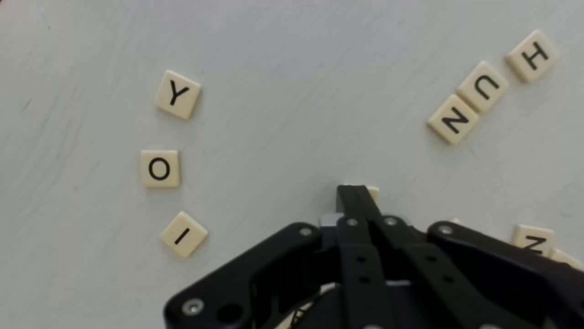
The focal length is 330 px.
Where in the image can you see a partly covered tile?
(373, 193)

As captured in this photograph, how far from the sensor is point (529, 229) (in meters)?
0.181

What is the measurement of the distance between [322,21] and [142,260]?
0.512 feet

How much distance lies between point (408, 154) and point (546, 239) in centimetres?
8.9

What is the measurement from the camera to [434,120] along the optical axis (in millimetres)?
173

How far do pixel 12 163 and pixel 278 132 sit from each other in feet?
0.454

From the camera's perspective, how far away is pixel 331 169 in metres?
0.176

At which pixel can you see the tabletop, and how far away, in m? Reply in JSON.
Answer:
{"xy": [273, 114], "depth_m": 0.171}

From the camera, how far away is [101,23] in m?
0.163

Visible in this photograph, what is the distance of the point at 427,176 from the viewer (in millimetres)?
178

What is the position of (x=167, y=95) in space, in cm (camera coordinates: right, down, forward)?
(-6.2, -3.5, 16.5)

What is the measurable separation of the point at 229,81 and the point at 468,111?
12.4 cm

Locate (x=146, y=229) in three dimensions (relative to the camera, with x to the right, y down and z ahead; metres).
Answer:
(-0.079, 0.033, 0.179)

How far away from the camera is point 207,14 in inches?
6.43

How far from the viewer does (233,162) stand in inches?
6.87

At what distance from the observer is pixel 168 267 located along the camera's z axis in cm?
18.2
